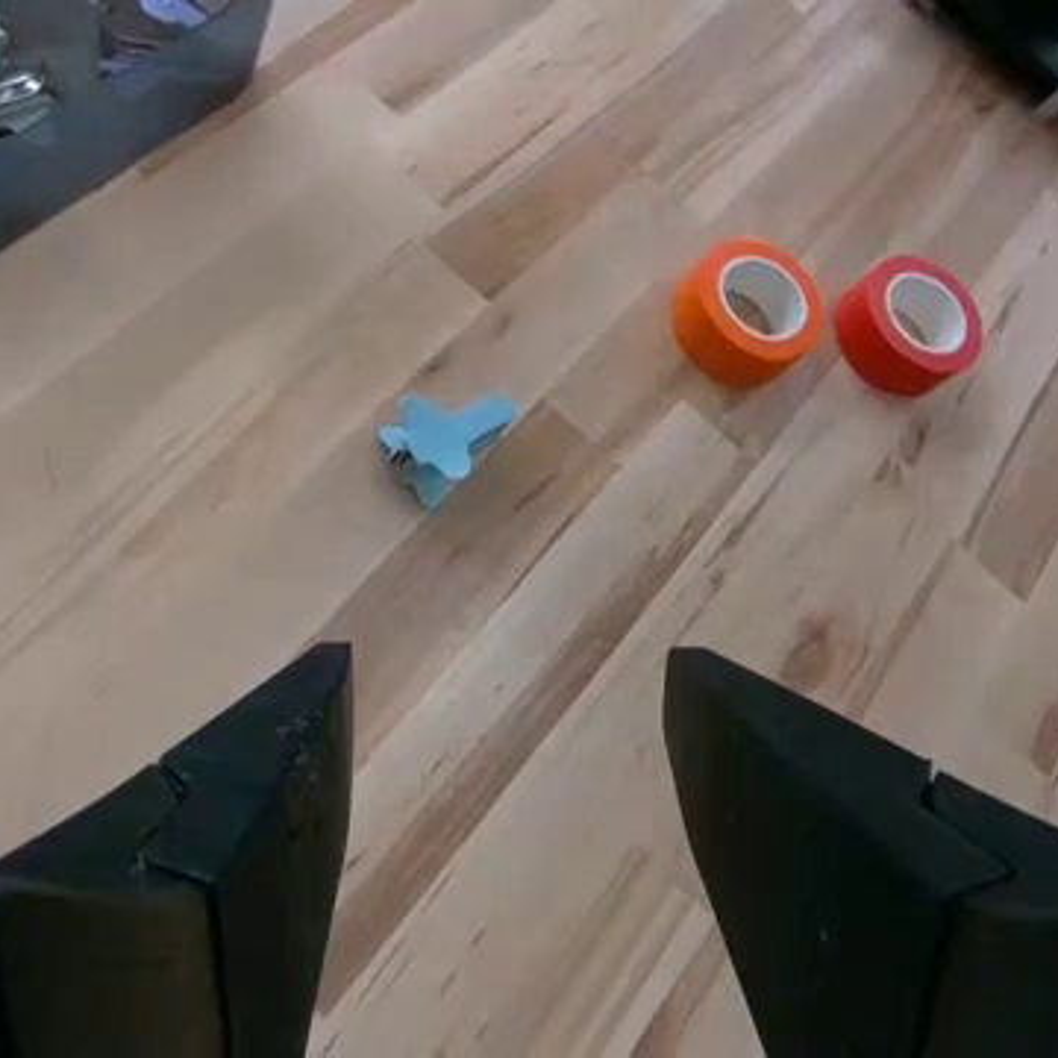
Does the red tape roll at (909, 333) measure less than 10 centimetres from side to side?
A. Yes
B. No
A
